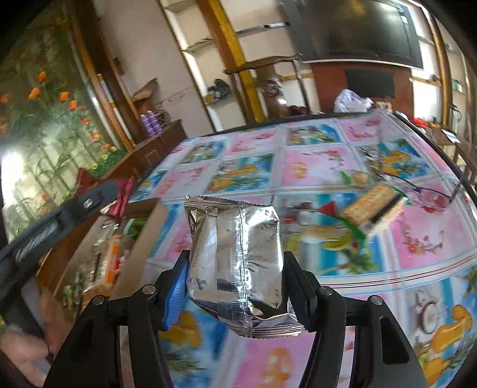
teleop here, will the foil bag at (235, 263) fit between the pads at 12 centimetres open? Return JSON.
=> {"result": true}
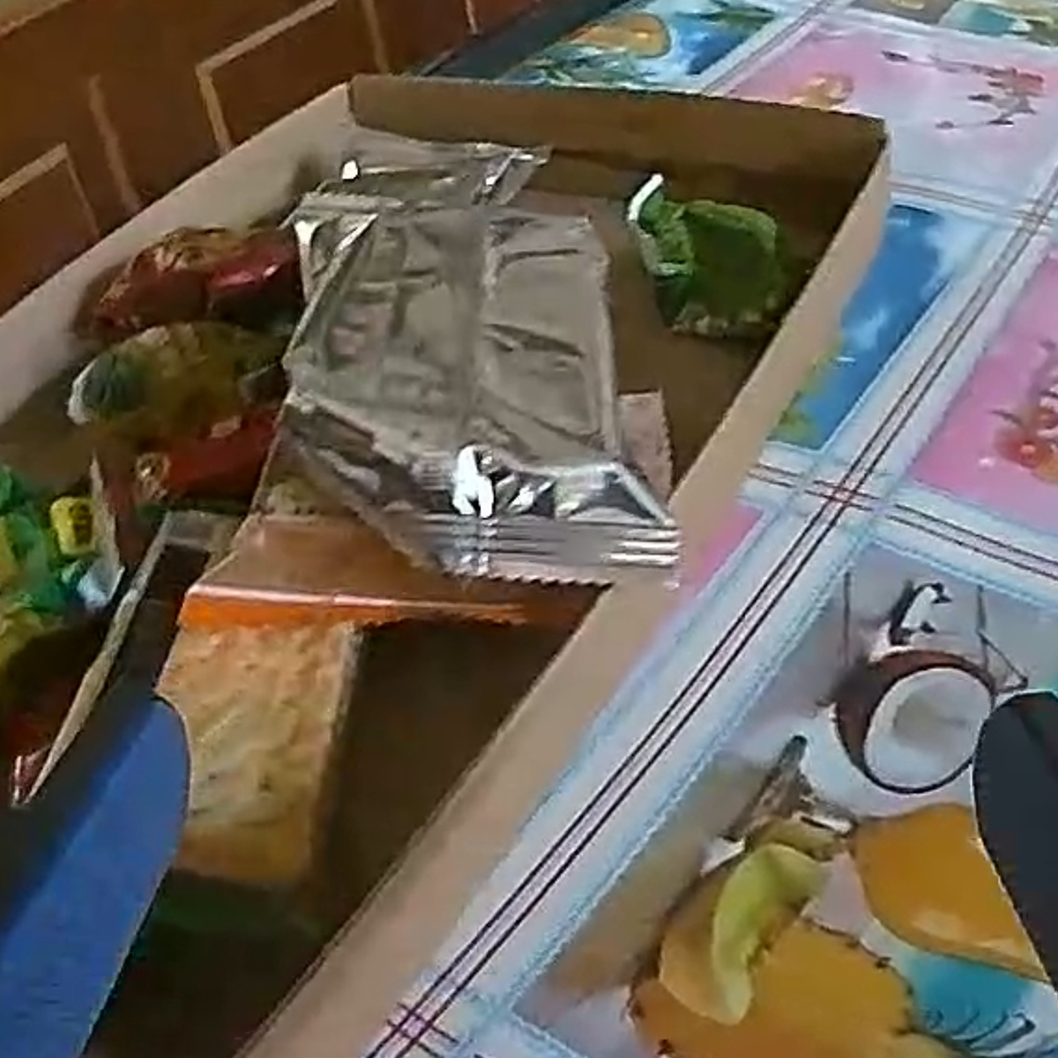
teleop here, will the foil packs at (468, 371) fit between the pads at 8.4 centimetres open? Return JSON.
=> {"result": true}
